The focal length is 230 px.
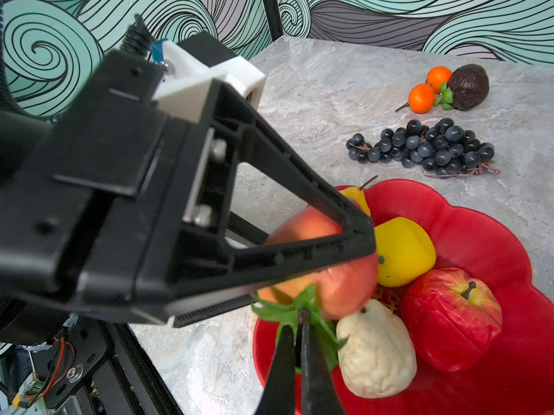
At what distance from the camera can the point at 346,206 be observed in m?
0.093

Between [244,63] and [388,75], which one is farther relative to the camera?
[388,75]

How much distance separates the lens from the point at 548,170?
26.9 centimetres

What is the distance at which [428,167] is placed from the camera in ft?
0.971

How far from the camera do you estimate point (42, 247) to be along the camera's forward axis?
0.177ft

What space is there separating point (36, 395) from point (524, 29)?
33.88 inches

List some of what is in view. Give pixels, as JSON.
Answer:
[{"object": "reddish fruit", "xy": [344, 283]}]

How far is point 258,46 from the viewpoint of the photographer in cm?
73.9

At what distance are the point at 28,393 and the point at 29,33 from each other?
50.9cm

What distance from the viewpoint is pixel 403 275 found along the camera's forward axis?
19.1 cm

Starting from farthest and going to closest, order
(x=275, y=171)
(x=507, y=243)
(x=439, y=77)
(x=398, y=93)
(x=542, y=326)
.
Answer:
1. (x=398, y=93)
2. (x=439, y=77)
3. (x=507, y=243)
4. (x=542, y=326)
5. (x=275, y=171)

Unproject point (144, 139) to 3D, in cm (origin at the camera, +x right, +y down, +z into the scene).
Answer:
(-3.9, -1.9, 7.3)

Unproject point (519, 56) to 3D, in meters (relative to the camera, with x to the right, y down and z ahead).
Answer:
(0.466, -0.273, 0.403)

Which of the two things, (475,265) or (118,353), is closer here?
(475,265)

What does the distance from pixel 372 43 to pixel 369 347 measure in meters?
0.661

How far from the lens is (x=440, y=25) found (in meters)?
0.459

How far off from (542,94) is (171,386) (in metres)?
0.647

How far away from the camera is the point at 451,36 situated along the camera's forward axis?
0.458m
